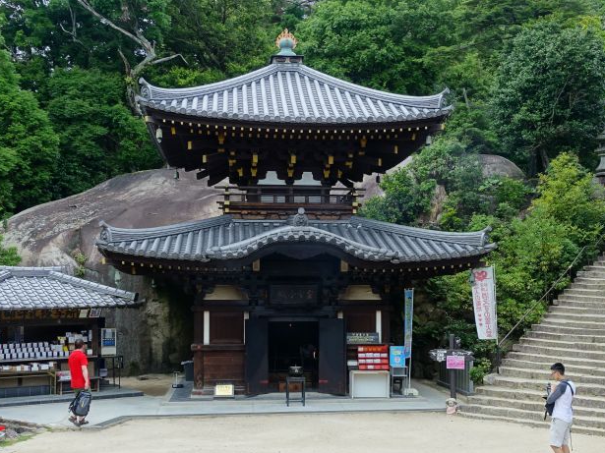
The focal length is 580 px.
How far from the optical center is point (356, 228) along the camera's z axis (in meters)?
16.0

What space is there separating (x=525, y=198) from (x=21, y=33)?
24.2 meters

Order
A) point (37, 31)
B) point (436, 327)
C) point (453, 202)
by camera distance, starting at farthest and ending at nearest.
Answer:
point (37, 31) > point (453, 202) > point (436, 327)

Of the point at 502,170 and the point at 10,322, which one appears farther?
the point at 502,170

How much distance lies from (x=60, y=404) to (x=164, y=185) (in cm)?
1113

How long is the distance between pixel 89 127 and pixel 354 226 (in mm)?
16338

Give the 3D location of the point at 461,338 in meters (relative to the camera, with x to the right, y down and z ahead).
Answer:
(4.44, 3.13, 15.90)

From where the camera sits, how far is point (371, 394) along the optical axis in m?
14.4

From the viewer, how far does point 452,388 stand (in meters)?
13.6

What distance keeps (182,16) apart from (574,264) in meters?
22.6

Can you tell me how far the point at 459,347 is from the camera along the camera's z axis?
15.7 m

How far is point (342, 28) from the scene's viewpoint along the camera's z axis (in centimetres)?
2660

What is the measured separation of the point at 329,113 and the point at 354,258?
421 cm

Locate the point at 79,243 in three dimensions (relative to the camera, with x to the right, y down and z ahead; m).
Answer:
(-7.82, 0.63, 20.78)

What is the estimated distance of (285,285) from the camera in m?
14.5

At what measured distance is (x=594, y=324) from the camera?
15289 mm

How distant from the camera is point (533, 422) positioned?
477 inches

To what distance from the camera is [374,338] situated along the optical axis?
48.7 feet

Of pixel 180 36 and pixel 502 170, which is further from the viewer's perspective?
pixel 180 36

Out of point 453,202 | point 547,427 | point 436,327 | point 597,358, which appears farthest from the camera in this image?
point 453,202

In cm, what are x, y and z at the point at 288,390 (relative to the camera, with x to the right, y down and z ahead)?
(-34, 416, 1444)

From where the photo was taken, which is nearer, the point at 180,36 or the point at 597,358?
the point at 597,358

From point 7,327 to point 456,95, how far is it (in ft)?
68.9
